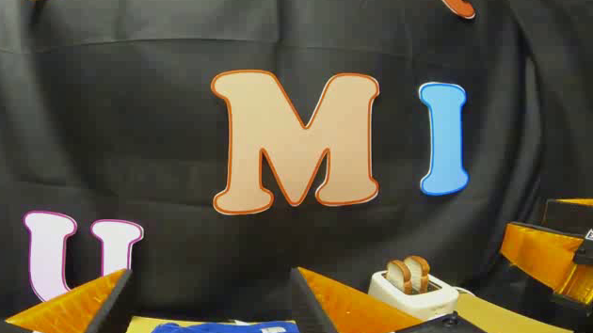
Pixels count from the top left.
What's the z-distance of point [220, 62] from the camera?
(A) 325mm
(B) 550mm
B
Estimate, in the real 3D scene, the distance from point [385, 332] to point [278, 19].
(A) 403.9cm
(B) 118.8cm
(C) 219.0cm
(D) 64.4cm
D
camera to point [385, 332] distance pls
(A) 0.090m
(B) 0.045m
A
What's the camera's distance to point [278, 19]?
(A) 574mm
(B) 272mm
A
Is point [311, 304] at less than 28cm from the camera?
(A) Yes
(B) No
A
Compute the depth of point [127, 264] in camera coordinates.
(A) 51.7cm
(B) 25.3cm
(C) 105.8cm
A
